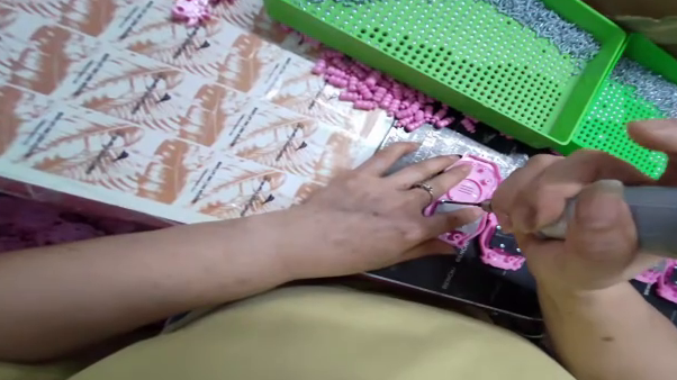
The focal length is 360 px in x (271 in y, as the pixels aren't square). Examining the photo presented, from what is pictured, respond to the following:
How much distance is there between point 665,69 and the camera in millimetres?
271

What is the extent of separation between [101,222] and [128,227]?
0.014 metres

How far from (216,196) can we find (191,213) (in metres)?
0.020

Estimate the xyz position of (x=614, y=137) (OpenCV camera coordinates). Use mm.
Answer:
(247, -63, 278)

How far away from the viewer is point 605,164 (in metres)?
0.121

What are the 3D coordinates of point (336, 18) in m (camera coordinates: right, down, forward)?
(0.001, -0.157, 0.255)

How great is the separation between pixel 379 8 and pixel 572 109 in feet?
0.616

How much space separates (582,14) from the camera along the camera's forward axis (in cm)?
25.9

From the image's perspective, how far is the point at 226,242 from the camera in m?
0.205

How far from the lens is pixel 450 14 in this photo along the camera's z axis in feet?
0.866

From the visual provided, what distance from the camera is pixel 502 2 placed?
10.41 inches

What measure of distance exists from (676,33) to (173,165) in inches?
15.20

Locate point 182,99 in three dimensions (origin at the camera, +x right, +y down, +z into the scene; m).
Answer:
(-0.094, -0.075, 0.252)

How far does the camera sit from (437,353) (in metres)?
0.185

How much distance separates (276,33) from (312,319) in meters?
0.243

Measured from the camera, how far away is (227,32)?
10.15 inches

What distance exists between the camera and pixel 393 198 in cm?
21.1
